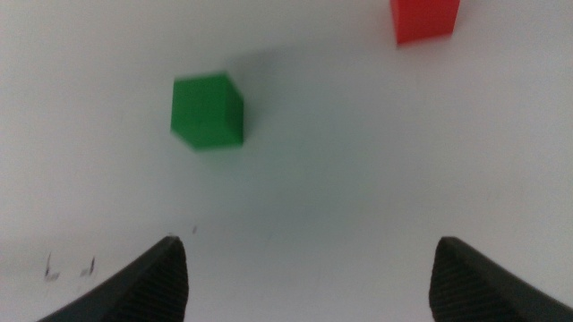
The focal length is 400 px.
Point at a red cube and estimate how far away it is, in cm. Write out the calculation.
Position in the image: (424, 17)
Edge pixels: (394, 22), (454, 22)
Size in pixels = 454 − 394 = 60 px
Physical size ≈ 5.4 cm
Depth = focal length × physical size ÷ size in pixels = 400 × 5.4 ÷ 60 = 36.0 cm
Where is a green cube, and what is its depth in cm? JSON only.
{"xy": [208, 99], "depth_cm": 34.7}
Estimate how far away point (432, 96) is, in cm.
37.3
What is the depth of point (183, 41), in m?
0.451
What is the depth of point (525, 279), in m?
0.313
